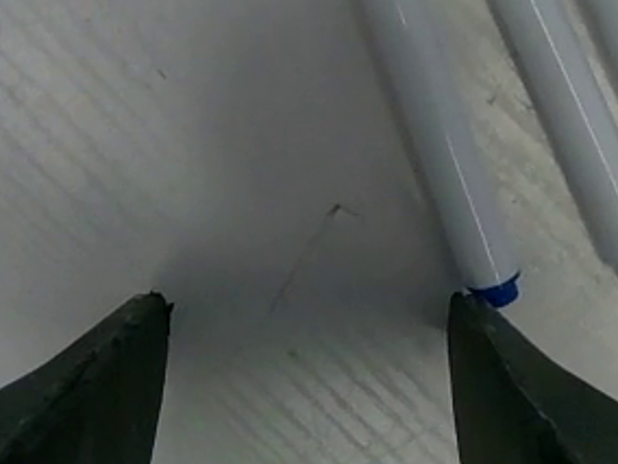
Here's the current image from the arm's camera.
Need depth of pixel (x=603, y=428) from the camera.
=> 0.088 metres
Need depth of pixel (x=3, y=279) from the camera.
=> 0.156 metres
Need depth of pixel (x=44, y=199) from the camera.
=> 0.151 metres
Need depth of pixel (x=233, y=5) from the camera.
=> 0.139 metres
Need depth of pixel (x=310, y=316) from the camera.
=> 0.156 metres
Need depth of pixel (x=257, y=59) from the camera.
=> 0.142 metres
